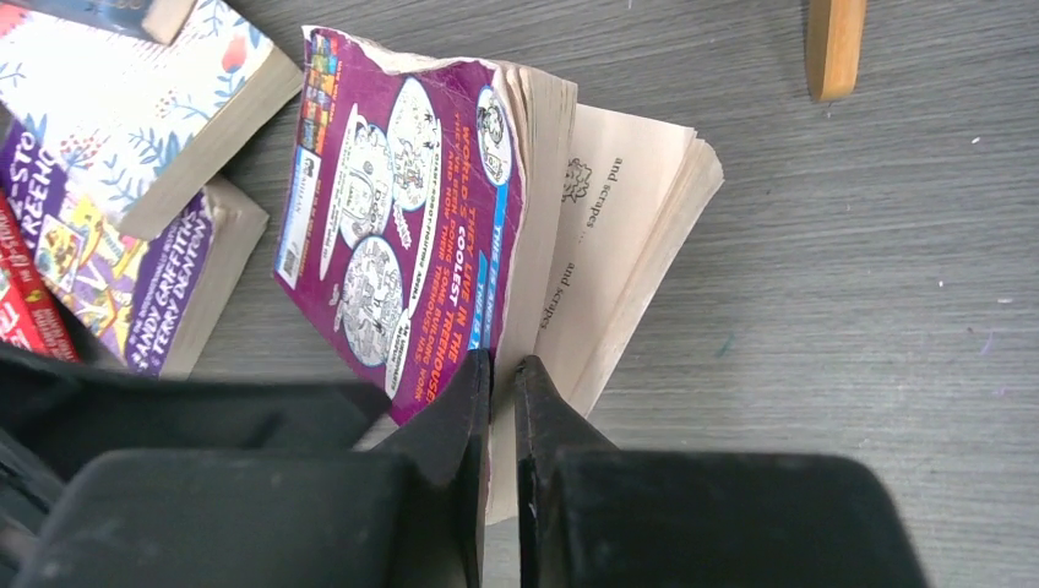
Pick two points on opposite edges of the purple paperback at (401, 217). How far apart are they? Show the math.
Physical size ≈ 10.3 cm
Edge pixels: (380, 383), (420, 72)
Size in pixels = sqrt((420 - 380)^2 + (383 - 72)^2) = 314 px
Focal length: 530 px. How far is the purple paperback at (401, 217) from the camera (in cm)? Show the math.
Distance from the camera = focal length * physical size / size in pixels = 530 * 10.3 / 314 = 17.4 cm
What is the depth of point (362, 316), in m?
0.195
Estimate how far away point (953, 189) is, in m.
0.210
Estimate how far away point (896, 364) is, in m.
0.218
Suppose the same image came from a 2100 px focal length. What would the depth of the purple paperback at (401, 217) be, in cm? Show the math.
Distance from the camera = focal length * physical size / size in pixels = 2100 * 10.3 / 314 = 68.9 cm
